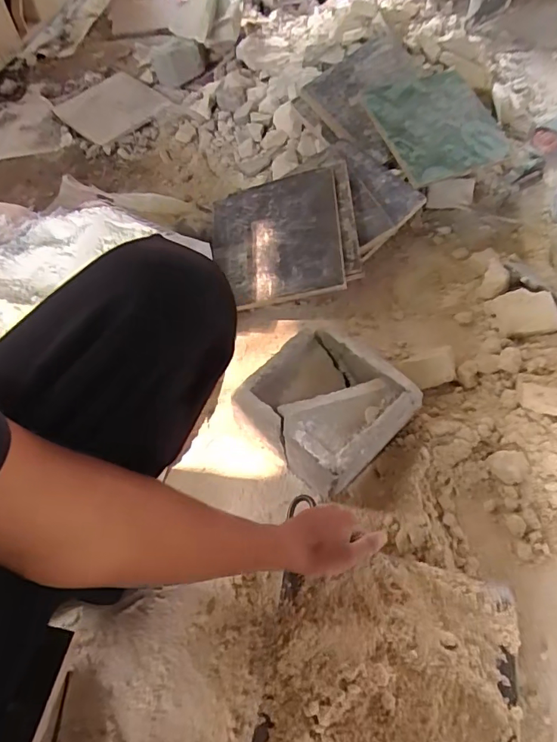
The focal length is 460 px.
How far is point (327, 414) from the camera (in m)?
0.660
